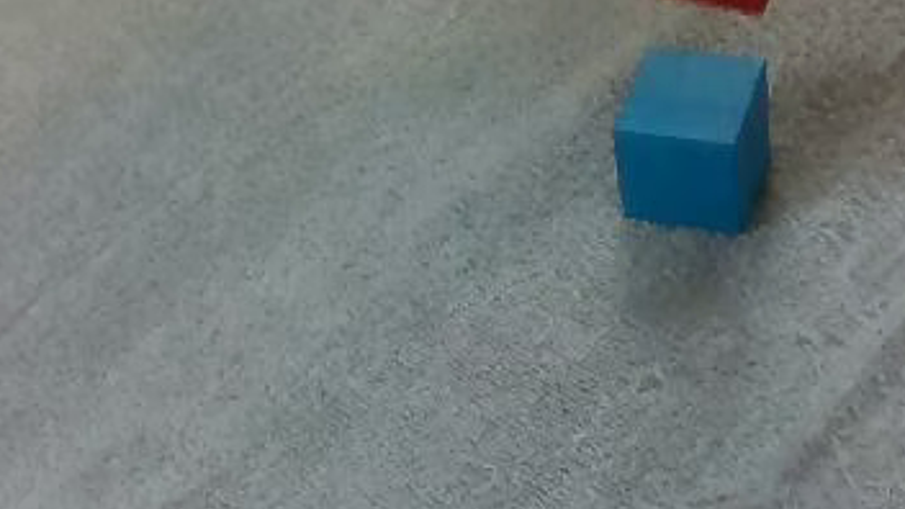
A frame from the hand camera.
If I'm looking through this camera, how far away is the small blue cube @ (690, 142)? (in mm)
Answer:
468 millimetres.
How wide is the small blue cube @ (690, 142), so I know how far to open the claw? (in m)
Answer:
0.051 metres.
